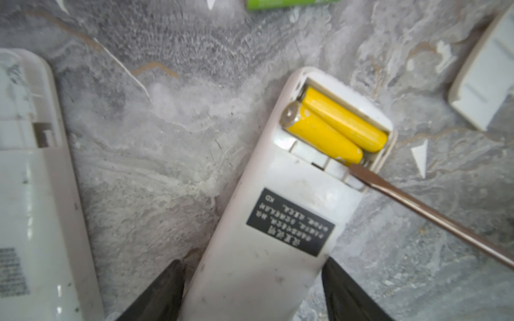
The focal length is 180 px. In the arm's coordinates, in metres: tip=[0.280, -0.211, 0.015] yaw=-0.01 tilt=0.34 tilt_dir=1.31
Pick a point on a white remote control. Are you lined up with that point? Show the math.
White remote control: pixel (278, 222)
Where the gripper would land: (249, 269)
Offset right in the picture ≈ 0.011 m
Offset up in the picture ≈ 0.031 m
Picture right, in the arm's axes = (cos(yaw), sin(yaw)) = (cos(-0.01), sin(-0.01)) = (1.000, -0.010)
Picture up, in the arm's axes = (-sin(yaw), cos(yaw)) = (0.010, 1.000)
Move = offset right · picture right + offset up · picture up = 0.011 · (1.000, -0.010) + 0.031 · (0.010, 1.000) = (0.011, 0.031) m
Goal = tip + move = (0.280, -0.211) + (0.011, 0.031) = (0.291, -0.180) m
Distance to move = √(0.011² + 0.031²) = 0.033 m
Lined up (within 0.02 m)? 0.033 ≥ 0.02, so no
